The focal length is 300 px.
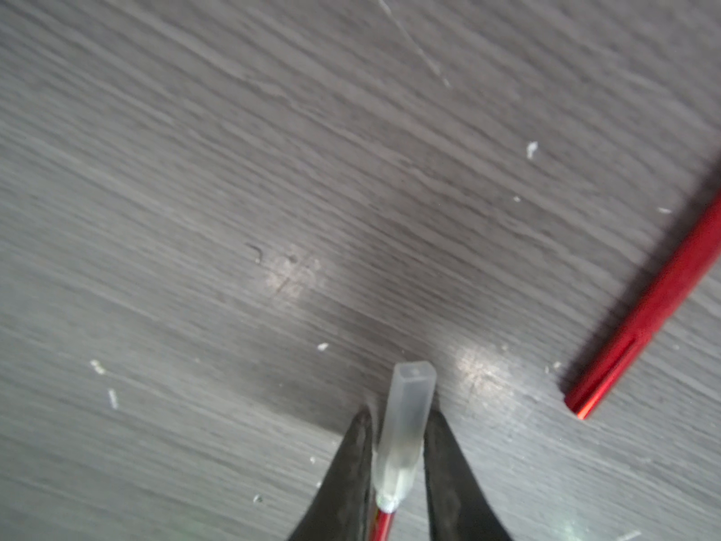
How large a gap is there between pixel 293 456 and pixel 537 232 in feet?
0.311

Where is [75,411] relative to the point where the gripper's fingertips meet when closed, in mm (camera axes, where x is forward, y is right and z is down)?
(5, -95, -8)

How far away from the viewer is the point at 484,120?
61mm

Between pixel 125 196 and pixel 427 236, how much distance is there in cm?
7.1

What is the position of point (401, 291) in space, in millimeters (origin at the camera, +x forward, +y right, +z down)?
(77, 11, 5)

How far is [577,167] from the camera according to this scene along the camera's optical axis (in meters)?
0.062

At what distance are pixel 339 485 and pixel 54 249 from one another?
3.43 inches

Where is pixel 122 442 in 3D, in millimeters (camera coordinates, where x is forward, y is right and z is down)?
(104, -73, 50)

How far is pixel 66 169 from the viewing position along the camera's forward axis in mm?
76

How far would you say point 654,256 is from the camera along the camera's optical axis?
0.067 meters

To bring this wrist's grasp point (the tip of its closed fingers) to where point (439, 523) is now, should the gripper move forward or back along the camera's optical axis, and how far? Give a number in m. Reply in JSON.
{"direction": "back", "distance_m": 0.028}

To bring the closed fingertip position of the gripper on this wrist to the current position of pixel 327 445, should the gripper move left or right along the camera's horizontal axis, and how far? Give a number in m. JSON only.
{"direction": "left", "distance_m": 0.021}

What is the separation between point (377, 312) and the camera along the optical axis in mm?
80

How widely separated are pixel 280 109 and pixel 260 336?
0.054m

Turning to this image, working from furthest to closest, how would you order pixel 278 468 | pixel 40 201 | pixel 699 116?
pixel 278 468, pixel 40 201, pixel 699 116

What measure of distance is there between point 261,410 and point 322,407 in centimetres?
1.8

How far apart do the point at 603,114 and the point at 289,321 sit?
0.086 meters

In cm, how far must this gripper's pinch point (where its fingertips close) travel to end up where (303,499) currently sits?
4.0

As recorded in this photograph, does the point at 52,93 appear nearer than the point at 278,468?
Yes

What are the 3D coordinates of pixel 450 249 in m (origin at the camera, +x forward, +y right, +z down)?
(0.072, 0.022, -0.005)

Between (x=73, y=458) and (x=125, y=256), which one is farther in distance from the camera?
(x=73, y=458)

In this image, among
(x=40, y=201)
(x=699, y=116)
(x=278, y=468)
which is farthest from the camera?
(x=278, y=468)

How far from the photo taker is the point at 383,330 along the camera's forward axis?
8.1 cm

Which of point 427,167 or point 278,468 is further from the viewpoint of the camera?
point 278,468

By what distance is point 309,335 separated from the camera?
8.4 cm

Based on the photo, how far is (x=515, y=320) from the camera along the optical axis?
76mm

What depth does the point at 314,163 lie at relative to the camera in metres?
0.069
